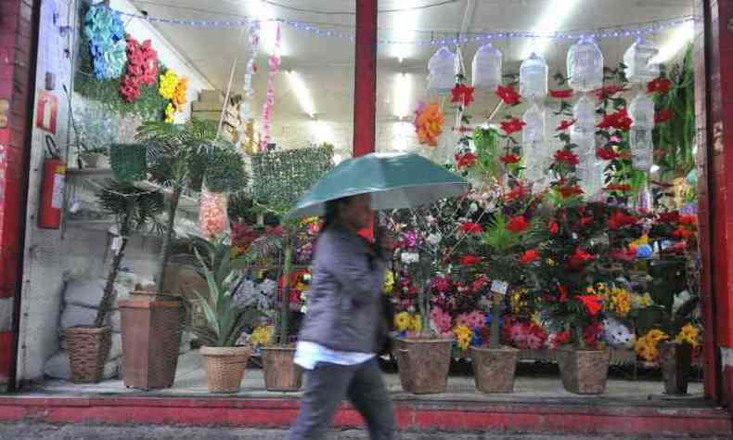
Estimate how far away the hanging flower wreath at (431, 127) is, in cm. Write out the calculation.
Opposite edges: (429, 102), (429, 146)
Real span: about 37.1 cm
Span in pixels = 146 - 102 = 44 px
Focal length: about 650 px
Distance from the camera = focal length * real span / span in pixels = 650 * 37.1 / 44 = 548.1 cm
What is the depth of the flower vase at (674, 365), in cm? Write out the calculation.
Opposite edges: (675, 341), (675, 395)
Real span: about 40.0 cm
Span in pixels = 395 - 341 = 54 px
Distance from the camera = focal length * real span / span in pixels = 650 * 40.0 / 54 = 481.5 cm
